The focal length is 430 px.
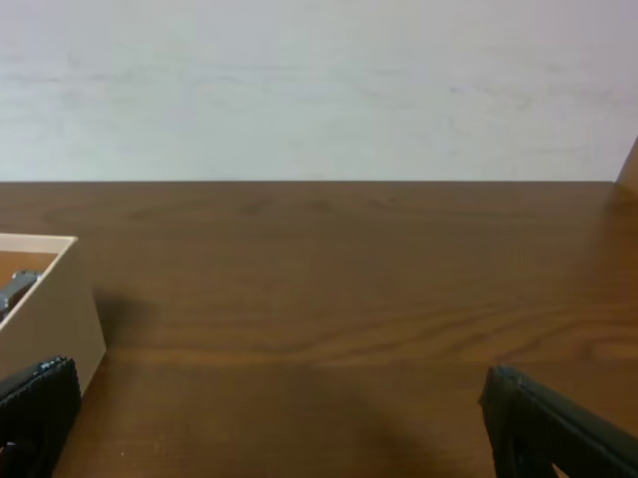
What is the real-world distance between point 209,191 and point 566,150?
513 millimetres

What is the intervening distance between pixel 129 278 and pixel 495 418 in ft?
1.226

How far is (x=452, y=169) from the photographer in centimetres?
64.2

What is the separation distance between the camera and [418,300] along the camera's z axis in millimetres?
404

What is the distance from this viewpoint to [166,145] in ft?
1.855

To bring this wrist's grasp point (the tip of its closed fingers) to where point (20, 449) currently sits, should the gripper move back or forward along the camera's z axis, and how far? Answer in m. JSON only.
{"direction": "back", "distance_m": 0.020}

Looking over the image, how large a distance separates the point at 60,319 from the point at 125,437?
85 mm

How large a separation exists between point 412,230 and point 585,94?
1.059 ft

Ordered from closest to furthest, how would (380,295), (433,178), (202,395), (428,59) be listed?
(202,395)
(380,295)
(428,59)
(433,178)

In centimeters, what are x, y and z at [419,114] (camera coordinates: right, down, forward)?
(13.3, -16.7, 59.4)

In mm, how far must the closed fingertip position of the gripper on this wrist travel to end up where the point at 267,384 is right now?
225

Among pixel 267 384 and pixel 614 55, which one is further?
pixel 614 55

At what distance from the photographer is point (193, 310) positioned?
366 millimetres

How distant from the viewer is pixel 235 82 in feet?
1.763

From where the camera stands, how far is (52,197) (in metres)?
0.529

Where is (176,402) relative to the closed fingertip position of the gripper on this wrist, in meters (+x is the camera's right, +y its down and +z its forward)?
(-0.088, 0.077, 0.191)

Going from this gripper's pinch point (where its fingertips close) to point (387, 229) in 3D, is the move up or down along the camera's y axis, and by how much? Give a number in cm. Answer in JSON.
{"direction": "up", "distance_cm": 4.6}

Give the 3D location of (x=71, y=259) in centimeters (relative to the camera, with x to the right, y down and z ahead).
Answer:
(-15.5, 1.3, 25.5)

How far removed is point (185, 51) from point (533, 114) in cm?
47.1

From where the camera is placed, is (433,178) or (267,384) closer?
(267,384)

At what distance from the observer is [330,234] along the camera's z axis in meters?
0.496

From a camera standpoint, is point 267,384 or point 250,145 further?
point 250,145

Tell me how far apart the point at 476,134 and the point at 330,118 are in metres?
0.207

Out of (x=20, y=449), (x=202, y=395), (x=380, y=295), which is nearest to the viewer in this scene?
(x=20, y=449)

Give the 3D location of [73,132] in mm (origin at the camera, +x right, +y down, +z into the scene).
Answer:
(-324, -142, 538)

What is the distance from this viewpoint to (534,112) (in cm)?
61.5

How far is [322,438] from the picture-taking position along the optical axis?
0.898 ft
